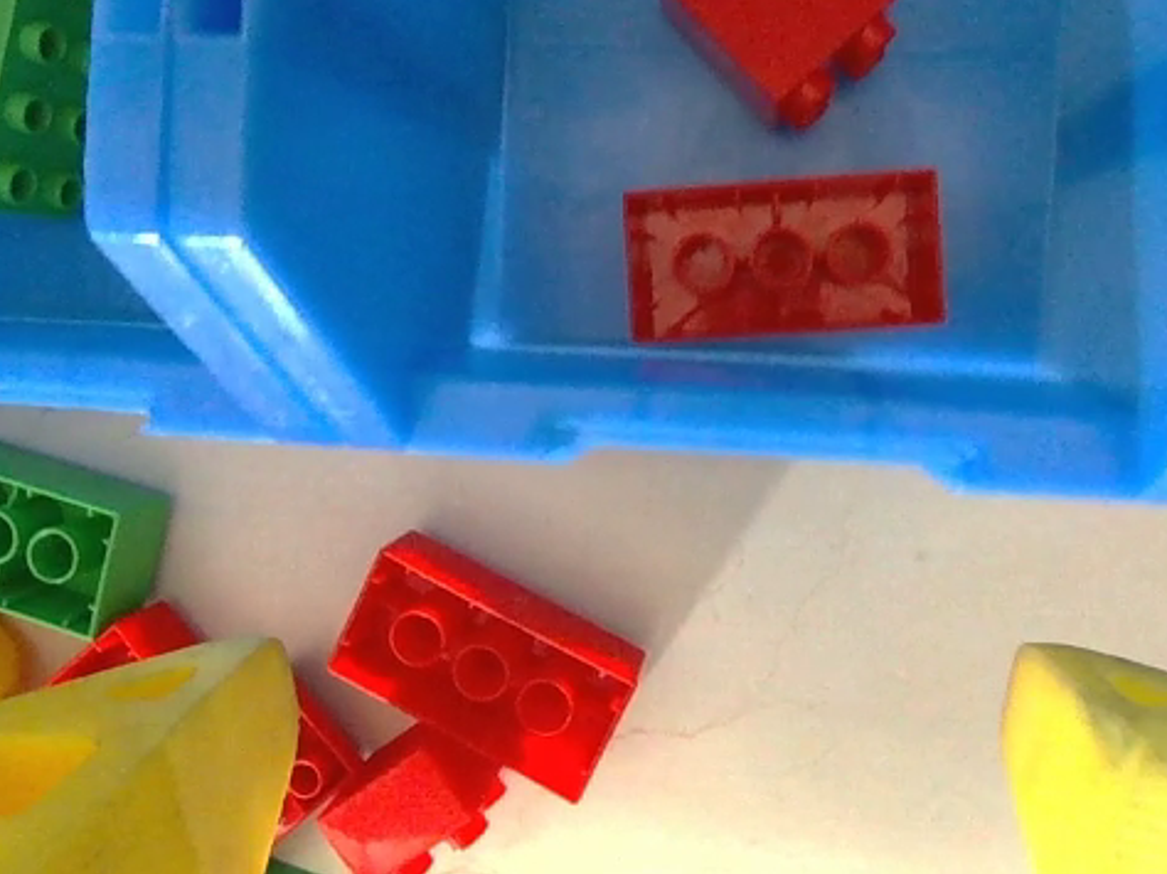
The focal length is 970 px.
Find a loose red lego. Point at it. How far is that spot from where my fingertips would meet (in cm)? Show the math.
Where the fingertips would meet: at (651, 688), depth ≈ 9.4 cm
Loose red lego: at (486, 663), depth ≈ 21.4 cm
Ahead = object depth - fingertip depth = 21.4 - 9.4 = 12.0 cm
Right of the fingertips ≈ -3.5 cm
Down from the fingertips ≈ 3.7 cm
Distance = sqrt(ahead^2 + right^2 + down^2) = sqrt(12.0^2 + (-3.5)^2 + 3.7^2) = 13.0 cm
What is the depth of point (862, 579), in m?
0.223
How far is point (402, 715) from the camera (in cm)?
23.7
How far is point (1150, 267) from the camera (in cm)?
15.9
